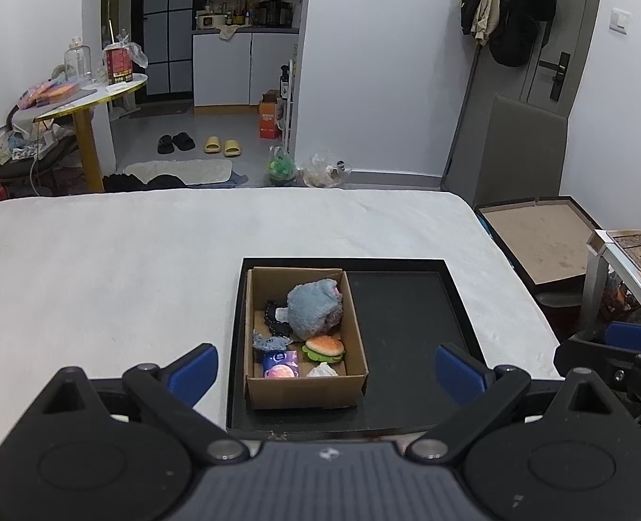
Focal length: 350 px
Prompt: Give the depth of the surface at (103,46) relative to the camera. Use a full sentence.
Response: In camera coordinates, the surface at (103,46) has a depth of 2.021m.

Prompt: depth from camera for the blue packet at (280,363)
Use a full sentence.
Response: The blue packet at (280,363) appears at a camera distance of 0.441m.

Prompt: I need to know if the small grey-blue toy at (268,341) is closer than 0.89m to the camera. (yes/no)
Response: Yes

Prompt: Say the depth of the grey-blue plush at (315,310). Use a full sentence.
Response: From where the picture was taken, the grey-blue plush at (315,310) is about 0.466m away.

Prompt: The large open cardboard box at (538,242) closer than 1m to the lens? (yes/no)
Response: Yes

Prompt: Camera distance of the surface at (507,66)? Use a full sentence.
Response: In this image, the depth of the surface at (507,66) is roughly 1.170m.

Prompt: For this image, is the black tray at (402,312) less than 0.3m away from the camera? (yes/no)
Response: No

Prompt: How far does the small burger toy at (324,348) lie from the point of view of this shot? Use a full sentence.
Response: The small burger toy at (324,348) is at a depth of 0.457m.

